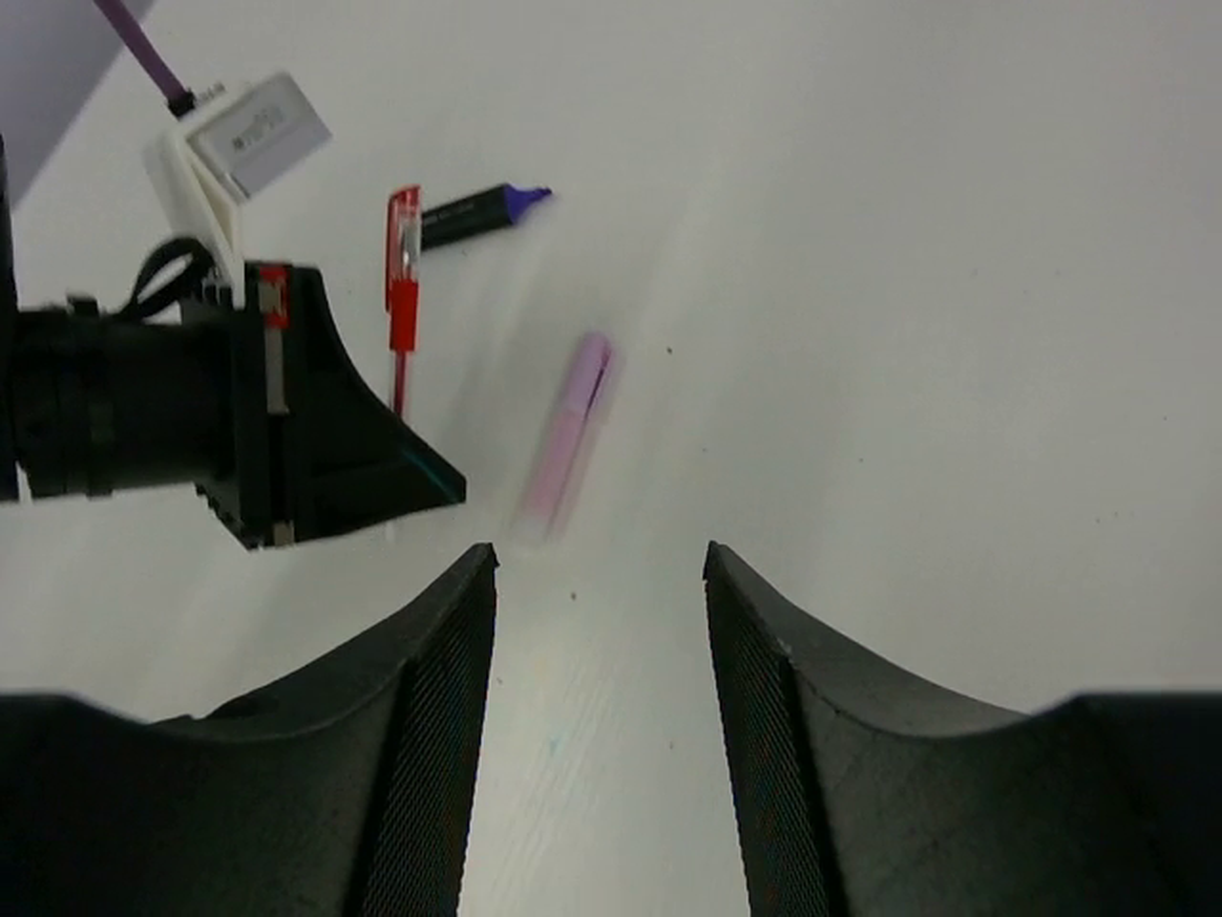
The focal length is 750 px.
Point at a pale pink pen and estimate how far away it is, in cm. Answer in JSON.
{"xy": [554, 476], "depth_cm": 38.2}
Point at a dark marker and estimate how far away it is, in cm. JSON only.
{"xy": [493, 209], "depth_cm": 43.8}
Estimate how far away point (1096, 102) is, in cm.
38.6
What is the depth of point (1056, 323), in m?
0.353
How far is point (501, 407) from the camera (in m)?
0.409
